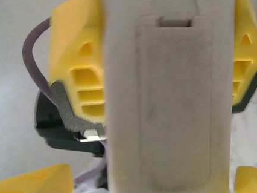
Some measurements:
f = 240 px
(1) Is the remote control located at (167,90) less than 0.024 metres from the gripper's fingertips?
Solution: No.
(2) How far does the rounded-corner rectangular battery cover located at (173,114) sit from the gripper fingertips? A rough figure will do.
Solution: 3 centimetres.
